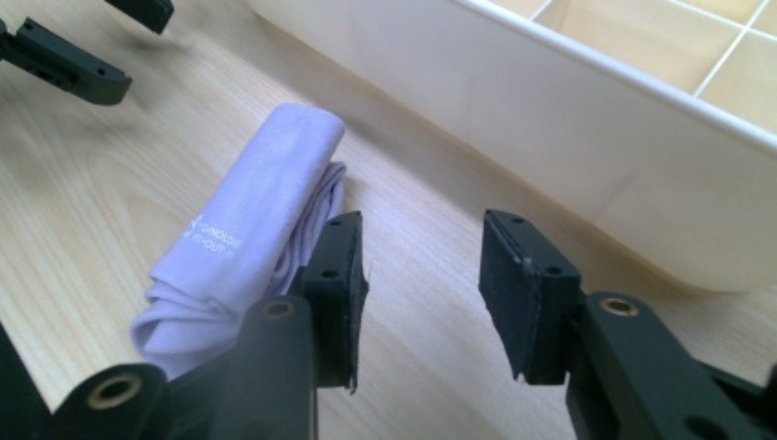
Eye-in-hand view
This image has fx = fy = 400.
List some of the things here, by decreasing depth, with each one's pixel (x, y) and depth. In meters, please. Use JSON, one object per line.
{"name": "folded lavender cloth", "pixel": [264, 220], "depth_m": 0.139}
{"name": "white plastic compartment box", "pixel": [653, 123], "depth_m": 0.092}

